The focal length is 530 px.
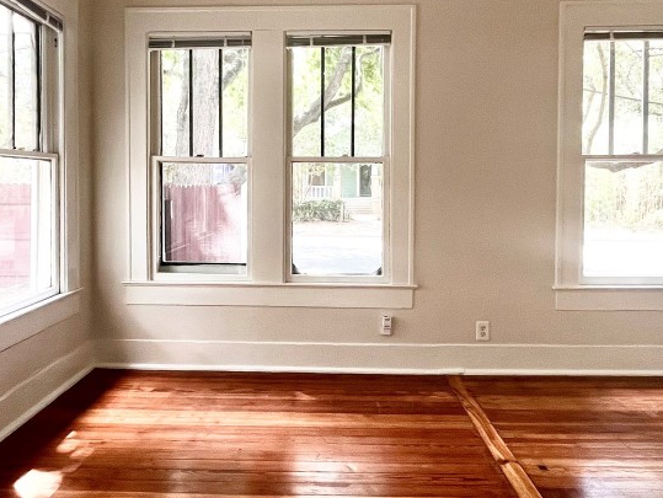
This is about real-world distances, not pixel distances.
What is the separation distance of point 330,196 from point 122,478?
198 centimetres

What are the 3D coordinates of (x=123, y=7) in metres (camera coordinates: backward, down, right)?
(-3.26, -1.58, -1.36)

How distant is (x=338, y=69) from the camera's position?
3343 millimetres

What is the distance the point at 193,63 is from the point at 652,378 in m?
3.56

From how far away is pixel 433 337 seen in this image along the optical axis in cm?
348

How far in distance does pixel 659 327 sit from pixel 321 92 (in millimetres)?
2653

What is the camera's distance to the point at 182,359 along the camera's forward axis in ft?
11.6

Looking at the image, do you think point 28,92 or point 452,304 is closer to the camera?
point 28,92

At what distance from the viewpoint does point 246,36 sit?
3.28 meters

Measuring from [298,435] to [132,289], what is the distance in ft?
5.22

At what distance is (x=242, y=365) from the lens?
3.53 meters

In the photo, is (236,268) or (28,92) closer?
(28,92)

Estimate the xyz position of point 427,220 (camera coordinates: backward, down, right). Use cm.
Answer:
(-341, -20, 62)

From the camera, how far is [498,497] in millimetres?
2114

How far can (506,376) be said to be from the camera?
343 centimetres

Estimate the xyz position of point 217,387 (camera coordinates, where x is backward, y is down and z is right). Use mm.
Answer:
(-3202, 805, -684)

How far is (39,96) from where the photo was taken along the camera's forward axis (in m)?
2.91

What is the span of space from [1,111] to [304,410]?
2.19 meters

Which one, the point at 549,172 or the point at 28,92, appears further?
the point at 549,172

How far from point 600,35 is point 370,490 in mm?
2994

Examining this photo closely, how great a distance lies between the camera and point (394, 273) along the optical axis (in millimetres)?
3451
